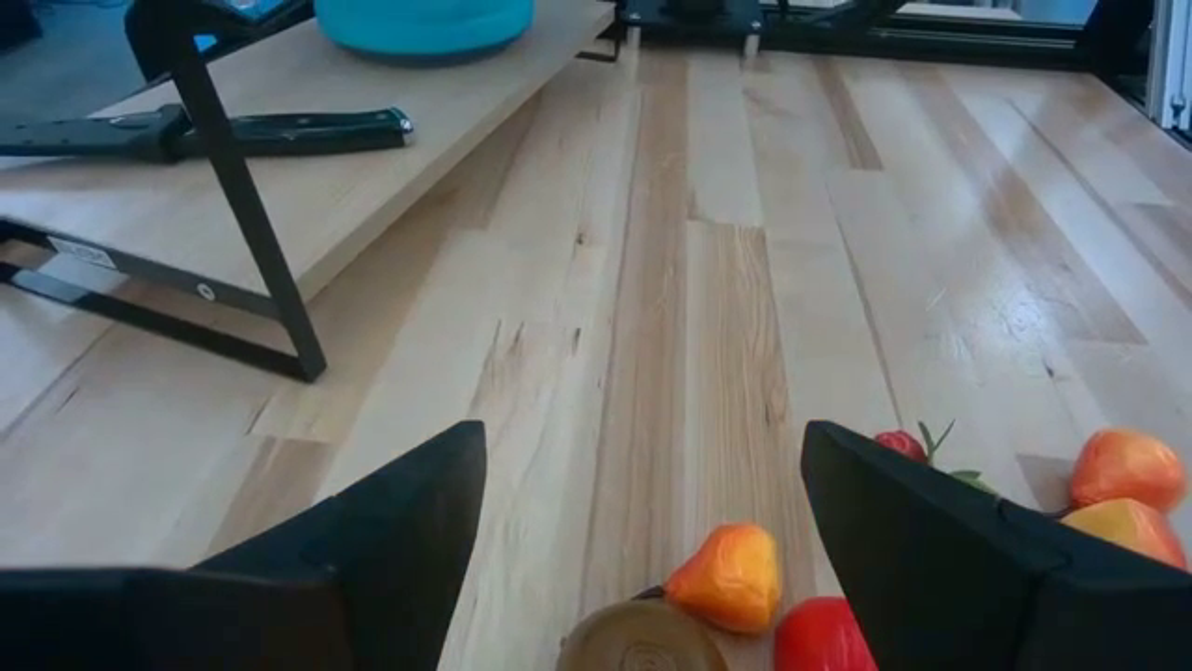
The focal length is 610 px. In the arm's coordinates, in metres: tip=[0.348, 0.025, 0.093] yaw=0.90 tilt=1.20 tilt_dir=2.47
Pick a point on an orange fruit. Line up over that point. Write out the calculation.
Orange fruit: at (732, 573)
Spot straight below the gripper: (636, 629)
Offset right in the picture ≈ 0.029 m
Offset up in the picture ≈ 0.017 m
Picture right, in the arm's axes = (cos(yaw), sin(yaw)) = (cos(0.90), sin(0.90)) = (0.622, 0.783)
Picture up, in the arm's axes = (-sin(yaw), cos(yaw)) = (-0.783, 0.622)
Move = offset right * picture right + offset up * picture up = 0.029 * (0.622, 0.783) + 0.017 * (-0.783, 0.622) = (0.005, 0.033) m
Goal = tip + move = (0.348, 0.025) + (0.005, 0.033) = (0.353, 0.058) m
Distance to move = sqrt(0.005^2 + 0.033^2) = 0.033 m
Already lined up (within 0.02 m)? 0.033 >= 0.02, so no
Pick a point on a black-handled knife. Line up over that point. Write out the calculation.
Black-handled knife: at (317, 133)
Spot straight below the gripper: (636, 629)
Offset right in the picture ≈ -0.149 m
Offset up in the picture ≈ 0.219 m
Picture right, in the arm's axes = (cos(yaw), sin(yaw)) = (cos(0.90), sin(0.90)) = (0.622, 0.783)
Picture up, in the arm's axes = (-sin(yaw), cos(yaw)) = (-0.783, 0.622)
Move = offset right * picture right + offset up * picture up = -0.149 * (0.622, 0.783) + 0.219 * (-0.783, 0.622) = (-0.264, 0.020) m
Goal = tip + move = (0.348, 0.025) + (-0.264, 0.020) = (0.084, 0.045) m
Distance to move = sqrt((-0.264)^2 + 0.020^2) = 0.265 m
Already lined up (within 0.02 m)? 0.265 >= 0.02, so no
